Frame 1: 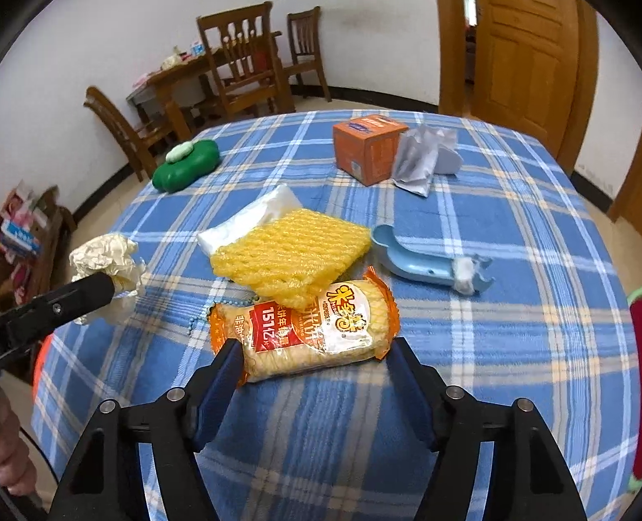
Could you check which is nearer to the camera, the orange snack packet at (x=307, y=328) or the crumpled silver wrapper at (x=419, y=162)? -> the orange snack packet
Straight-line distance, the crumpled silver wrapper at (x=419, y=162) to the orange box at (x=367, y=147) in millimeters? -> 42mm
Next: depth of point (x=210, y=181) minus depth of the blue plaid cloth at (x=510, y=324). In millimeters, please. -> 145mm
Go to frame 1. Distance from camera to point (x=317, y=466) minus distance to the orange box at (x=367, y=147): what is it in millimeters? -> -88mm
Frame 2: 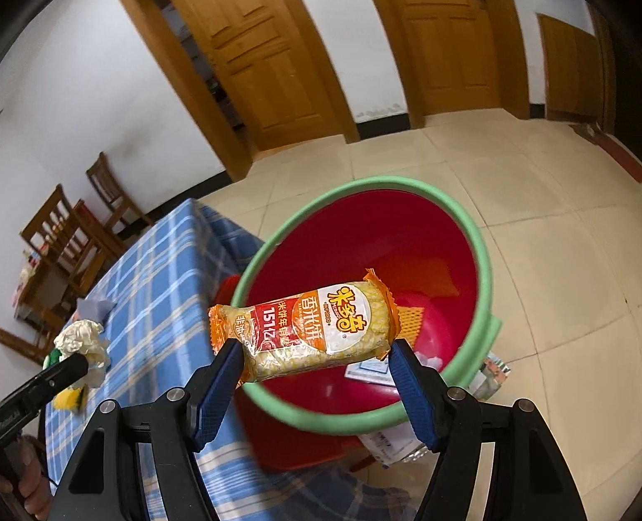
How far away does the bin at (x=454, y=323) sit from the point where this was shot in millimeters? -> 326mm
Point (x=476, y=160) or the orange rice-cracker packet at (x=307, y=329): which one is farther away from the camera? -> point (x=476, y=160)
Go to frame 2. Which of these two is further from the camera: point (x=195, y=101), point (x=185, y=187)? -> point (x=185, y=187)
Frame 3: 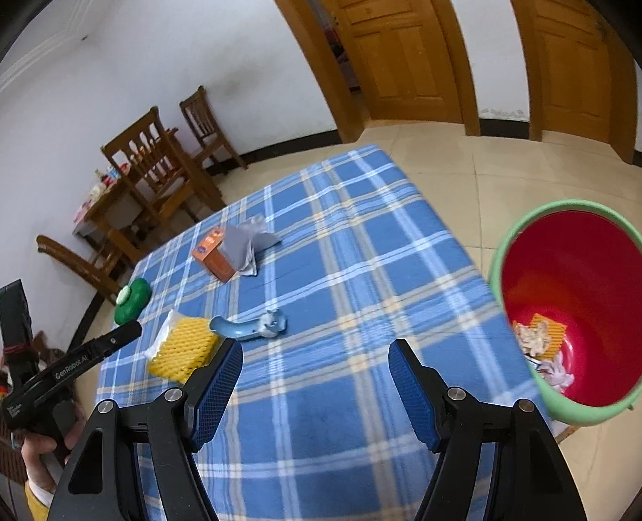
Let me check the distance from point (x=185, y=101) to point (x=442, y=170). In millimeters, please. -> 2167mm
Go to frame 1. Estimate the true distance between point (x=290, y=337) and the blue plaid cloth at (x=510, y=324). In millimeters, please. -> 123mm
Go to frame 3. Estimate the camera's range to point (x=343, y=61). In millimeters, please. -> 1686mm
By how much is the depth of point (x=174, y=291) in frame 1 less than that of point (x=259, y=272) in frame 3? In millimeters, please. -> 115mm
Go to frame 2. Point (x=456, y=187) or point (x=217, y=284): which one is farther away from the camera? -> point (x=456, y=187)
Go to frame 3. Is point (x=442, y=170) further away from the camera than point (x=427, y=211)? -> yes
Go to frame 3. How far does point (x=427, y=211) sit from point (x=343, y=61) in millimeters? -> 2187mm
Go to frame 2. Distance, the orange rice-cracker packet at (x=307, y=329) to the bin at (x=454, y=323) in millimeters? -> 296mm
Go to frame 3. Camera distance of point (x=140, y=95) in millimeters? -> 1749mm
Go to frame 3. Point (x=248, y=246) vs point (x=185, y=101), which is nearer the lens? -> point (x=248, y=246)
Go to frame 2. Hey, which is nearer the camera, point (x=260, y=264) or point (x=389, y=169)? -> point (x=260, y=264)
